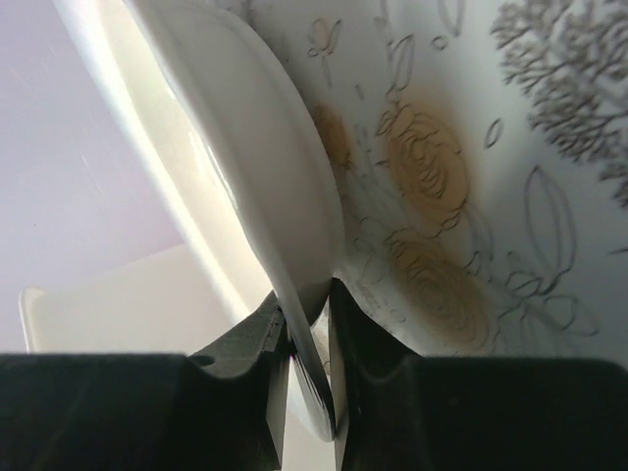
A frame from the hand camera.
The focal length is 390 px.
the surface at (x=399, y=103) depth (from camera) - 8.4 centimeters
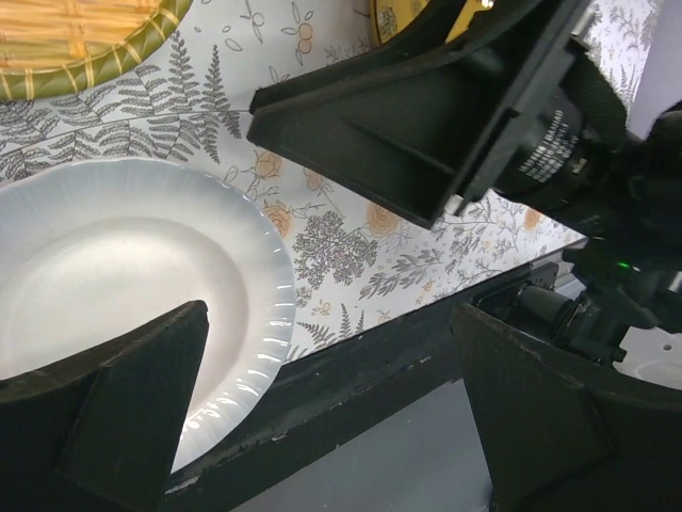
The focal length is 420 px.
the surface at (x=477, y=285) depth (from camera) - 48.0 centimeters
